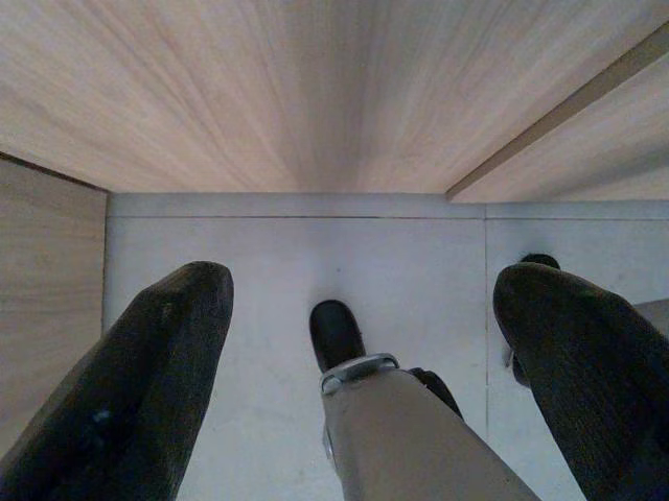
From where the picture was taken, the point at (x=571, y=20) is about 7.3 in away.
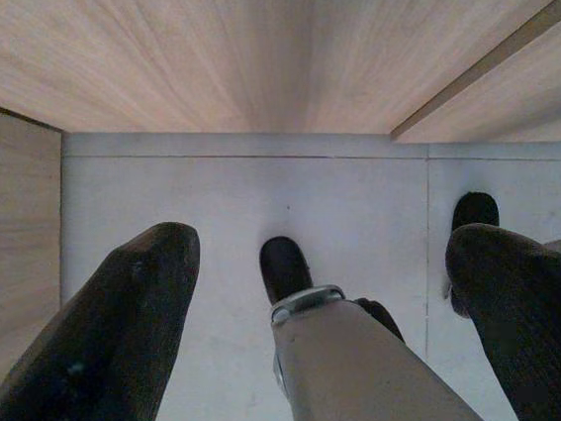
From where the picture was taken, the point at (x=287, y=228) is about 25.0 in away.
